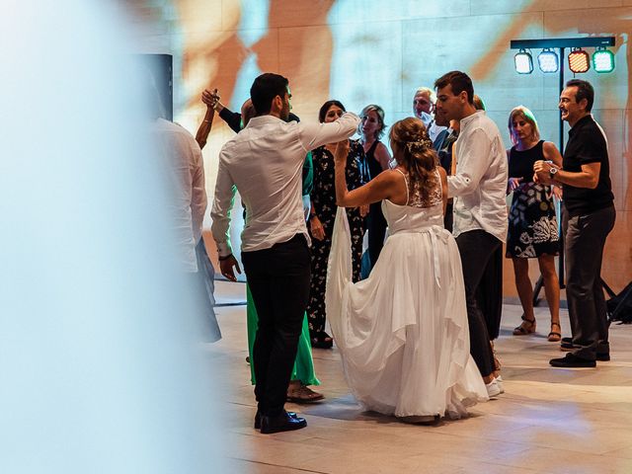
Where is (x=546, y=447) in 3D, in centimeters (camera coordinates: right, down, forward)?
(107, 98, 547)

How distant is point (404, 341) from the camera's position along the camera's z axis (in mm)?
5988

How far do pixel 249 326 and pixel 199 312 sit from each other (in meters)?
1.70

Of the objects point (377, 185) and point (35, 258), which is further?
point (377, 185)

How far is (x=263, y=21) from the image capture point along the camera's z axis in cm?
1227

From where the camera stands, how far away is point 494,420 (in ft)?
19.9

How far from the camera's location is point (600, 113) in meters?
10.4

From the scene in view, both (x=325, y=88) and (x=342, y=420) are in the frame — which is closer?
(x=342, y=420)

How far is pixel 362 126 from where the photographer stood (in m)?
9.59

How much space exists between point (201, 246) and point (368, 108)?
69.4 inches

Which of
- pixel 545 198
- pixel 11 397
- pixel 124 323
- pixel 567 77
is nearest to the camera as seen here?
pixel 11 397

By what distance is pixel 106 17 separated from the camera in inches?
221

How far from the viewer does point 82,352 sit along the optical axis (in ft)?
17.5

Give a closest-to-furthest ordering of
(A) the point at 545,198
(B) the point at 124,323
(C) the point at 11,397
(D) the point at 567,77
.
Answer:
(C) the point at 11,397
(B) the point at 124,323
(A) the point at 545,198
(D) the point at 567,77

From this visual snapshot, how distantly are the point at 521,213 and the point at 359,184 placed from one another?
52.6 inches

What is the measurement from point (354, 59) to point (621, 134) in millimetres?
2814

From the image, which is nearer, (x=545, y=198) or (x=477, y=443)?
(x=477, y=443)

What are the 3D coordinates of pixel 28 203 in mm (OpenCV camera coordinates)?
(-1214, -140, 4961)

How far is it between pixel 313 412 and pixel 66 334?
163 centimetres

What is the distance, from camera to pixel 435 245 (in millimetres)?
6098

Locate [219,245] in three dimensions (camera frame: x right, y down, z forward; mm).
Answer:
(-474, 41, 5793)

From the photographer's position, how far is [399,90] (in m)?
11.4

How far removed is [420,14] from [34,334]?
700 cm
